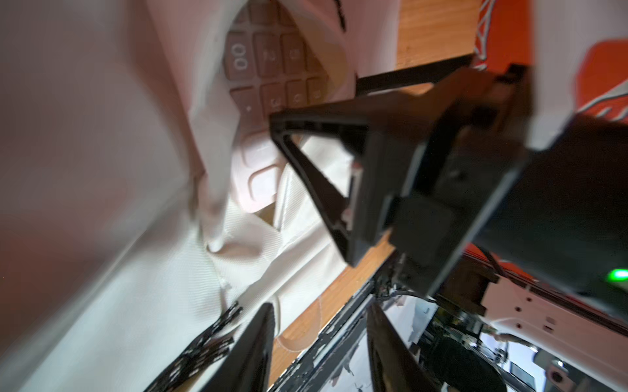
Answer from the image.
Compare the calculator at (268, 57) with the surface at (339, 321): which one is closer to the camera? calculator at (268, 57)
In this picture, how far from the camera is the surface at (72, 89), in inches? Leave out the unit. 2.9
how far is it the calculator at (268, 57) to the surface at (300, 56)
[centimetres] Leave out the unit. 2.2
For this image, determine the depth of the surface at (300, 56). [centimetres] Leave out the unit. 13.4
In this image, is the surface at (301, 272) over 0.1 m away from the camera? yes
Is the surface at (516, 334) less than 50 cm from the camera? yes
